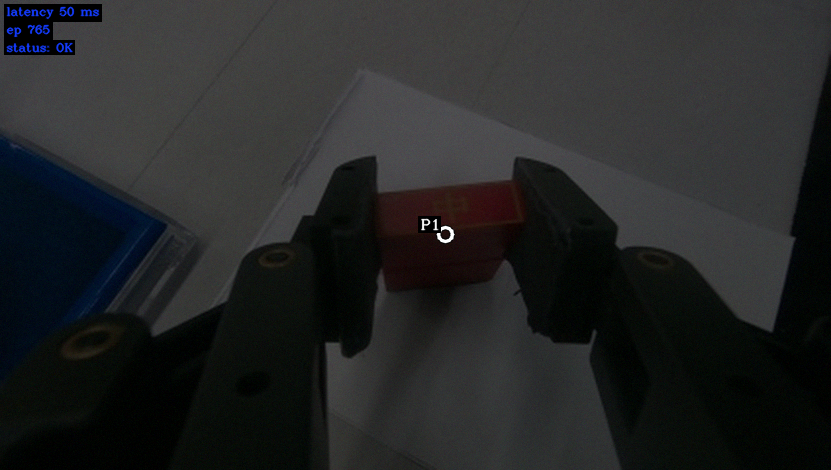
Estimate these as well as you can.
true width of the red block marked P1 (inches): 1.3
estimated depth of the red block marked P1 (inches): 3.9
